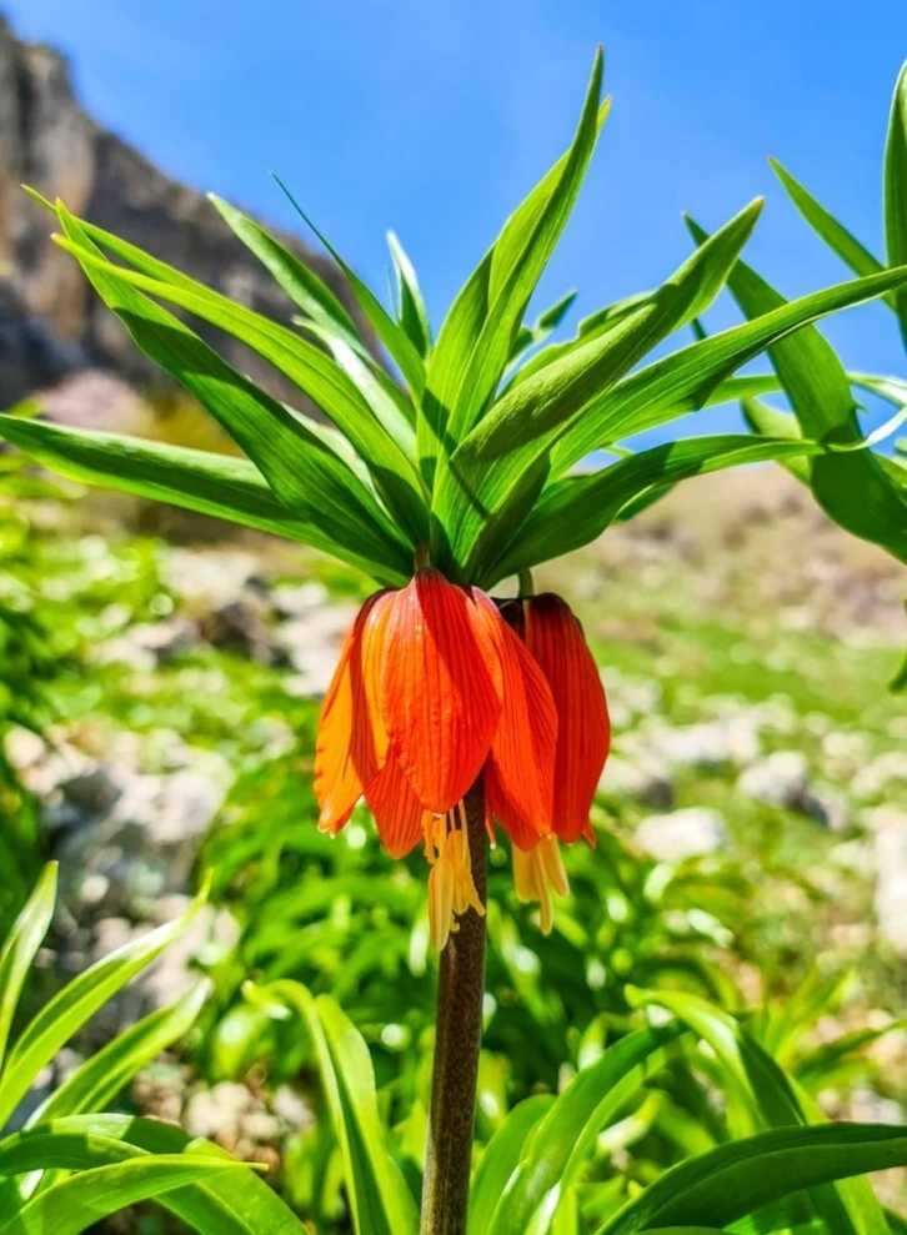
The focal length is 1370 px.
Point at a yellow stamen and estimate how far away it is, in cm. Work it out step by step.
Position in the image: (449, 877)
Opposite edges: (442, 948), (451, 811)
Apparent size = √((451 - 442)² + (948 - 811)²) = 137 px
True size ≈ 2.9 cm
Distance from the camera = focal length × true size / apparent size = 1370 × 2.9 / 137 = 29.0 cm
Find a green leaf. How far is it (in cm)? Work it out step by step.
Position in the image: (501, 297)
Opposite edges: (422, 466), (599, 50)
Apparent size = √((599 - 422)² + (466 - 50)²) = 452 px
True size ≈ 9.8 cm
Distance from the camera = focal length × true size / apparent size = 1370 × 9.8 / 452 = 29.7 cm
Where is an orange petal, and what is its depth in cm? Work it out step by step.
Position in the image: (521, 733)
Opposite edges: (486, 596), (536, 836)
Apparent size = √((536 - 486)² + (836 - 596)²) = 245 px
True size ≈ 5.2 cm
Distance from the camera = focal length × true size / apparent size = 1370 × 5.2 / 245 = 29.1 cm
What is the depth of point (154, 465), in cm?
30.1
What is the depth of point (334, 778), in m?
0.31
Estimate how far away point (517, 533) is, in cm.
30.3
